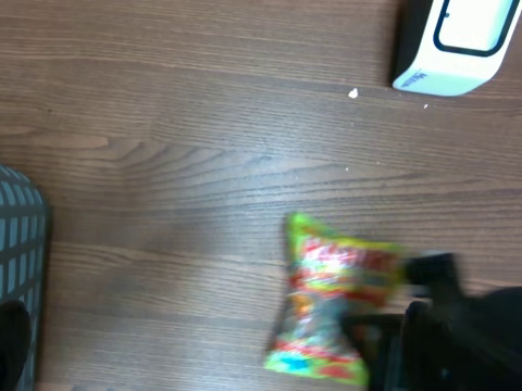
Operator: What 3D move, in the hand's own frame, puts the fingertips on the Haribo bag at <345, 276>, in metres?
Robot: 0.155 right, 0.190 down, 0.256 forward
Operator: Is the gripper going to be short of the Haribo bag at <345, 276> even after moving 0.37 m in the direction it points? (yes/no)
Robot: No
